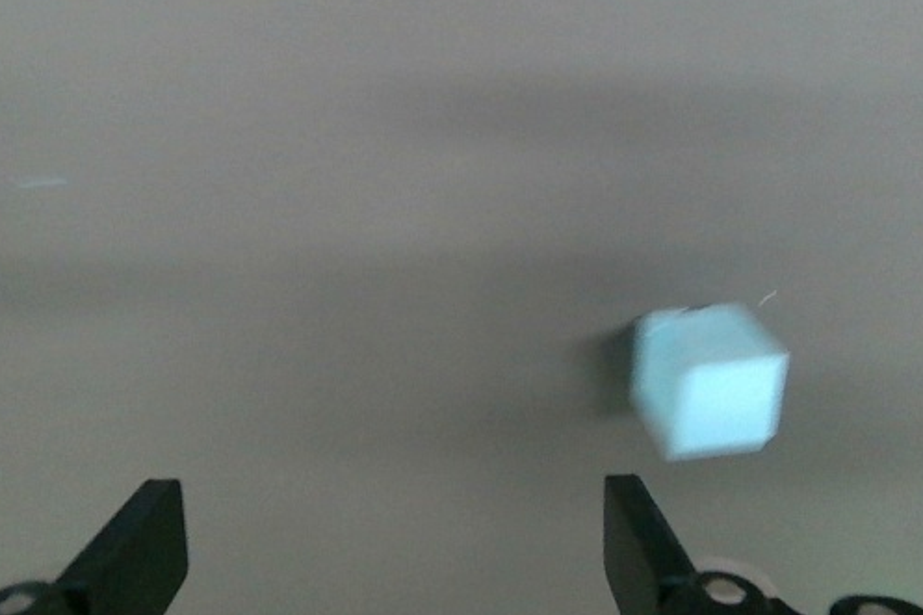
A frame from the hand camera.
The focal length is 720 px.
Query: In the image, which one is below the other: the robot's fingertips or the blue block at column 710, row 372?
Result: The robot's fingertips.
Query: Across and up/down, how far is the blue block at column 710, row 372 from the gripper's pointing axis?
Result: Right 6.1 in; down 0.9 in.
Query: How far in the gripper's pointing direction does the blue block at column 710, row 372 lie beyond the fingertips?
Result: Around 8.7 in.
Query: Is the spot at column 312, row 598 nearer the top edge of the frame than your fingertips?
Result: No.
